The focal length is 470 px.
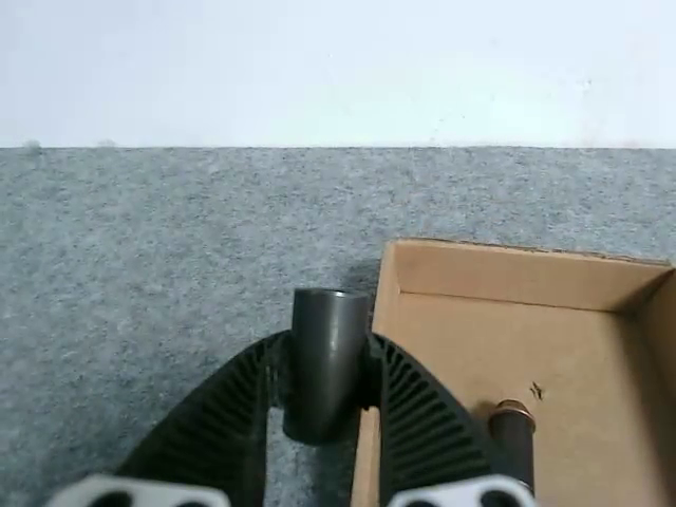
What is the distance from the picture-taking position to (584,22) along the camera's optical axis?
1.124 ft

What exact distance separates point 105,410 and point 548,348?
0.226 m

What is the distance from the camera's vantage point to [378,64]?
1.183 ft

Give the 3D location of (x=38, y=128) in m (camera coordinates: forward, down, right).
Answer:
(0.390, -0.103, -0.255)

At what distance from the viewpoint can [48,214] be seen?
0.338 metres

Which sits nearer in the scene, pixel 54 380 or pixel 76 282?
pixel 54 380

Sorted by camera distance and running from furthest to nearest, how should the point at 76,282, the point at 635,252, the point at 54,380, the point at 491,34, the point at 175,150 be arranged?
the point at 175,150
the point at 491,34
the point at 635,252
the point at 76,282
the point at 54,380

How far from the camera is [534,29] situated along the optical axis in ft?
1.133

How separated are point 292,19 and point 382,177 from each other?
130 millimetres

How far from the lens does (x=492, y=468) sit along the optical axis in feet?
0.256

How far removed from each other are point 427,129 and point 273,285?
0.198 meters

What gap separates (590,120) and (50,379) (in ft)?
1.385

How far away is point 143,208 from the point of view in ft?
1.127

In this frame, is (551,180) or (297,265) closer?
(297,265)

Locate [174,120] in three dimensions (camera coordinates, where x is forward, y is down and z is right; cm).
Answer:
(38.8, -10.8, -14.2)

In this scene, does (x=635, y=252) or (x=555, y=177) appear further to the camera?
(x=555, y=177)

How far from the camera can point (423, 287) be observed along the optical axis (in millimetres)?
276

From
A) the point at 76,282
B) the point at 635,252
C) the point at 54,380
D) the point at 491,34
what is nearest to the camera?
the point at 54,380

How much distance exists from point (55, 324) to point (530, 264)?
0.866 ft

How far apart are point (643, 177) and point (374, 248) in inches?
9.01

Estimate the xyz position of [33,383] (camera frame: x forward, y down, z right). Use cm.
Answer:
(24.1, 6.6, -16.0)

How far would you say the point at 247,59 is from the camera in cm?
35.6

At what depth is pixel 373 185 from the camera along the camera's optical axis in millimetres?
366
